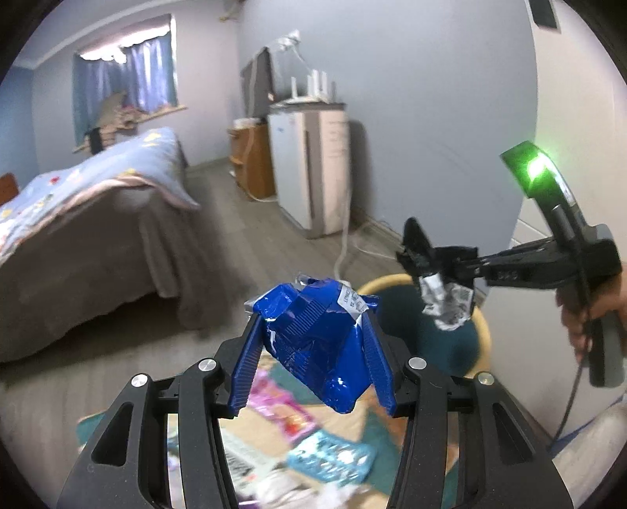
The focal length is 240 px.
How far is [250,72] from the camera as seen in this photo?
1.17 m

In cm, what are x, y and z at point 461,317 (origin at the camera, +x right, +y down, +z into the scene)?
(15.9, 6.4, 22.0)

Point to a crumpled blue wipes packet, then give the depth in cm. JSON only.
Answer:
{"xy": [318, 337], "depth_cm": 11.0}

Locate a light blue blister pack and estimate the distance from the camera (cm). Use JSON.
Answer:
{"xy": [333, 458], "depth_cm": 21.3}

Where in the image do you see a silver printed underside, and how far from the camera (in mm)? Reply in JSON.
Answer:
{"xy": [447, 305], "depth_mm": 229}

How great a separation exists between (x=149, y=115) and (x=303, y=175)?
8.682 feet

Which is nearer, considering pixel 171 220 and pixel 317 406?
pixel 317 406

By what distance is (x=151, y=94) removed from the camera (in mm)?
2019

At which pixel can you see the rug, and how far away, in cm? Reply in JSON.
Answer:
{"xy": [353, 423], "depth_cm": 25.5}

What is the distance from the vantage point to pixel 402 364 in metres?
0.08

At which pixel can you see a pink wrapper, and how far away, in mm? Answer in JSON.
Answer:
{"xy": [282, 411], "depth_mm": 268}

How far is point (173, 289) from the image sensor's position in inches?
23.53

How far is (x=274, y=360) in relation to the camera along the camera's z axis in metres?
0.34

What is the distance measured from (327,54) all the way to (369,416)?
1.32 meters

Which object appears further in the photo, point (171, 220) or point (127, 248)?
point (171, 220)

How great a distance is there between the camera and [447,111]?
0.53 m

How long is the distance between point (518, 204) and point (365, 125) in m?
0.67

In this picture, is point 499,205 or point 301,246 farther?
point 301,246

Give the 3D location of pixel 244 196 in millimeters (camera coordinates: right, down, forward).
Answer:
(-493, -436, 1613)

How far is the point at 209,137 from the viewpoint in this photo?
98.99 inches

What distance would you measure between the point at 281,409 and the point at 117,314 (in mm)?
862

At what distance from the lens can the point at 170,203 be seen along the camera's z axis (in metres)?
0.60
